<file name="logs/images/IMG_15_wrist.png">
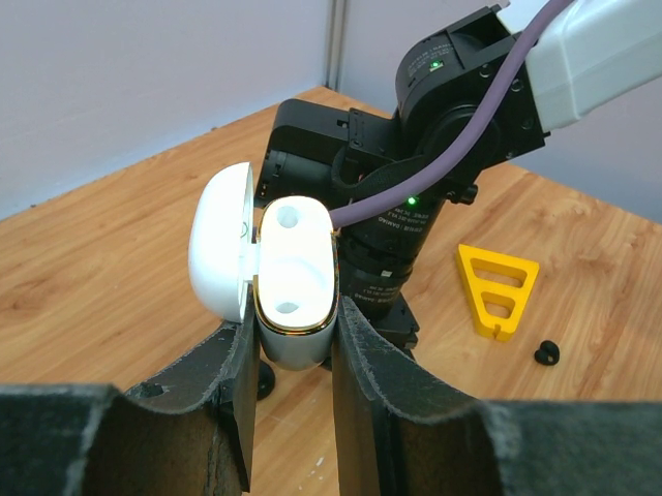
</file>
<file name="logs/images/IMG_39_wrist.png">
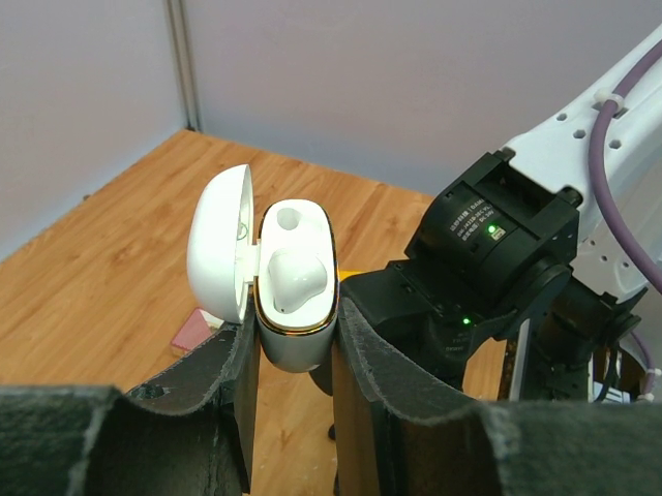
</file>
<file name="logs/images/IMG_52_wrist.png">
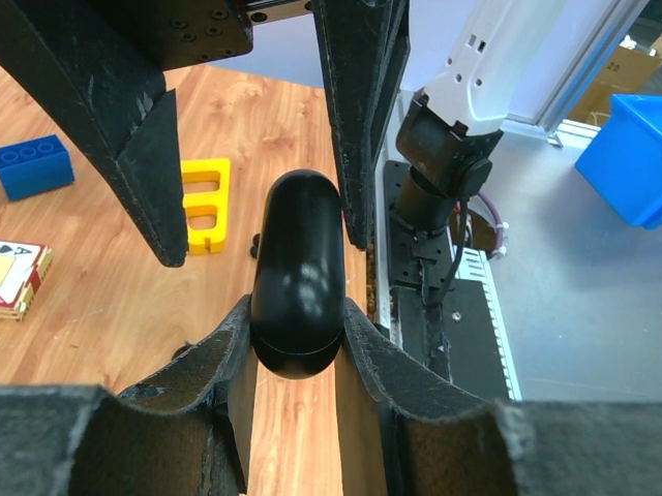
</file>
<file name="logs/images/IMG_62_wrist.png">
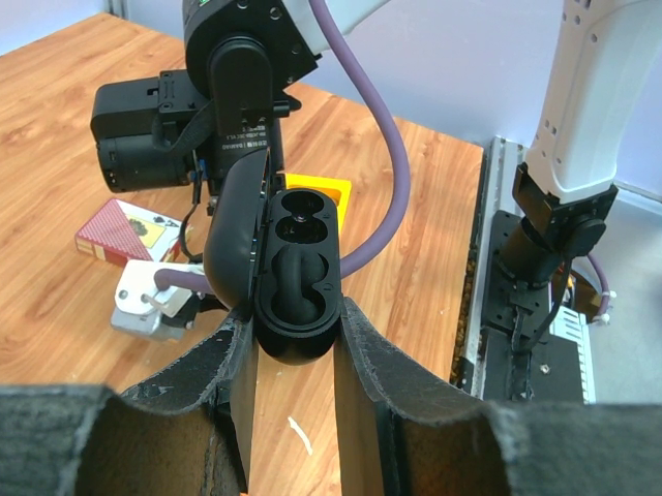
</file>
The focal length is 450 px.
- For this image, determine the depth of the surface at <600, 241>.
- The distance between the lens and the surface at <600, 241> is 62.9 centimetres.
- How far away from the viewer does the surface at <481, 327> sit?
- The range from the camera to the surface at <481, 327> is 47.9 centimetres.
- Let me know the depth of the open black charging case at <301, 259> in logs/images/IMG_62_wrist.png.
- The camera sees the open black charging case at <301, 259> in logs/images/IMG_62_wrist.png at a depth of 12.5 centimetres.
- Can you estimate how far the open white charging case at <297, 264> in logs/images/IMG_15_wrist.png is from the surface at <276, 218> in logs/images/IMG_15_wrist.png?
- From the surface at <276, 218> in logs/images/IMG_15_wrist.png to the open white charging case at <297, 264> in logs/images/IMG_15_wrist.png it is 2.0 centimetres.
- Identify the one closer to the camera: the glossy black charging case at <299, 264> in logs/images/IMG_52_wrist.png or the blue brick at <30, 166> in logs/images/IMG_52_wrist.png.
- Weighing the glossy black charging case at <299, 264> in logs/images/IMG_52_wrist.png against the blue brick at <30, 166> in logs/images/IMG_52_wrist.png for camera distance, the nearer is the glossy black charging case.
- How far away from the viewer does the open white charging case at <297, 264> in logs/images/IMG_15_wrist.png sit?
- The range from the camera to the open white charging case at <297, 264> in logs/images/IMG_15_wrist.png is 12.4 centimetres.
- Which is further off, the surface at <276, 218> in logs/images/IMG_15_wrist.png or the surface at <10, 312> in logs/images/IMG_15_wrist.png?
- For the surface at <276, 218> in logs/images/IMG_15_wrist.png versus the surface at <10, 312> in logs/images/IMG_15_wrist.png, the deeper object is the surface at <10, 312> in logs/images/IMG_15_wrist.png.
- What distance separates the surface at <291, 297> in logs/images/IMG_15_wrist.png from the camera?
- The surface at <291, 297> in logs/images/IMG_15_wrist.png has a depth from the camera of 11.7 centimetres.
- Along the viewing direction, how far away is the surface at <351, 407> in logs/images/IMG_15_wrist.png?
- From the lens, the surface at <351, 407> in logs/images/IMG_15_wrist.png is about 9.3 centimetres away.
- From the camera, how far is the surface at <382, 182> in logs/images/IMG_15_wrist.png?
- The range from the camera to the surface at <382, 182> in logs/images/IMG_15_wrist.png is 25.2 centimetres.
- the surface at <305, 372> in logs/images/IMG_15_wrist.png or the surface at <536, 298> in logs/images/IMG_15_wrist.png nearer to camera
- Between the surface at <305, 372> in logs/images/IMG_15_wrist.png and the surface at <536, 298> in logs/images/IMG_15_wrist.png, the lens is nearest to the surface at <305, 372> in logs/images/IMG_15_wrist.png.
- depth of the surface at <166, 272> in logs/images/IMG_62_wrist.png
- In camera coordinates, the surface at <166, 272> in logs/images/IMG_62_wrist.png has a depth of 24.9 centimetres.
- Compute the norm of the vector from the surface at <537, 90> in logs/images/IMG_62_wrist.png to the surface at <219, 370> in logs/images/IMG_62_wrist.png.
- Going straight from the surface at <537, 90> in logs/images/IMG_62_wrist.png to the surface at <219, 370> in logs/images/IMG_62_wrist.png covers 75.7 centimetres.
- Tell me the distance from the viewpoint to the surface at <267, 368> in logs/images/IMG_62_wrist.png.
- The camera sees the surface at <267, 368> in logs/images/IMG_62_wrist.png at a depth of 38.7 centimetres.
